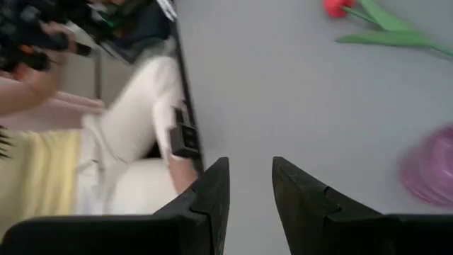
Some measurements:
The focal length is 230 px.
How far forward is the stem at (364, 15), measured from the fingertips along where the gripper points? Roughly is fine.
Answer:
The stem at (364, 15) is 0.23 metres ahead.
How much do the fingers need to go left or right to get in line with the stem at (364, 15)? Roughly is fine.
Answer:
0.16 metres right.
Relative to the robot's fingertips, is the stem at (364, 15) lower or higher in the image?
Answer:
The stem at (364, 15) is higher in the image.
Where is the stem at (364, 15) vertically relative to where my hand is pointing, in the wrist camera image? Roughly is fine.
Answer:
The stem at (364, 15) is 0.09 metres up.
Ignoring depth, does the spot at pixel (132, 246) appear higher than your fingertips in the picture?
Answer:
No.
